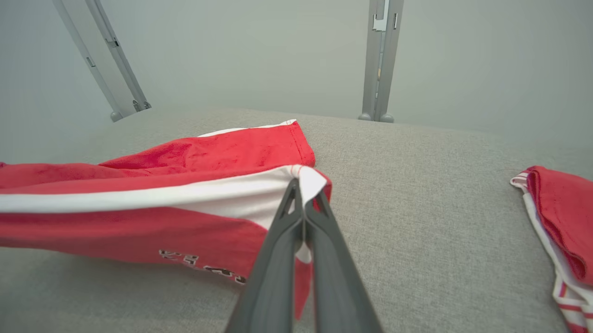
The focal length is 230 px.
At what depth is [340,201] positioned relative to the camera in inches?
9.88

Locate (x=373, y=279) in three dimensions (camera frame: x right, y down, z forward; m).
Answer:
(0.063, 0.093, 0.185)

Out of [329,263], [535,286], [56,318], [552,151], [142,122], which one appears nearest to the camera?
[329,263]

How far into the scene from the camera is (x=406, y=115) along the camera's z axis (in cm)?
68.3

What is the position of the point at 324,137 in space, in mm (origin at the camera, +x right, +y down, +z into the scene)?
(45, -44, 368)

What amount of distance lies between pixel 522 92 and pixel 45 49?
1.408 metres

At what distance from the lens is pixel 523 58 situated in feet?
1.648

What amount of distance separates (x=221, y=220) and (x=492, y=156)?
13.73 inches

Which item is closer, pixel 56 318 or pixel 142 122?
pixel 56 318

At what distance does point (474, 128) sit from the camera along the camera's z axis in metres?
0.628

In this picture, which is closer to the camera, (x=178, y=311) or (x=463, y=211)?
(x=178, y=311)

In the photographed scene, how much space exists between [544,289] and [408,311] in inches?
4.24

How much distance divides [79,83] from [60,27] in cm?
18.5

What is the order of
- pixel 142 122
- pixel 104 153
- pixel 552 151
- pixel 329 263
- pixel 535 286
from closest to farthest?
pixel 329 263
pixel 535 286
pixel 552 151
pixel 104 153
pixel 142 122

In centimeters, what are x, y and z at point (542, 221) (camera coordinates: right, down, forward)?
(22.3, 5.1, 19.7)

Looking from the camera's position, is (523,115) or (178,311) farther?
(523,115)

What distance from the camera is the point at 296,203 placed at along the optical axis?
8.7 centimetres

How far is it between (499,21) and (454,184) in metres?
0.491

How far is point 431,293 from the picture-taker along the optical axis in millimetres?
173

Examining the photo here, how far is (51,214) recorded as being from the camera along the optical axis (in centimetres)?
14.4

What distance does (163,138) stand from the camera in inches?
16.72

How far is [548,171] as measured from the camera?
211 mm

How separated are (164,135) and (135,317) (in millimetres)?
332
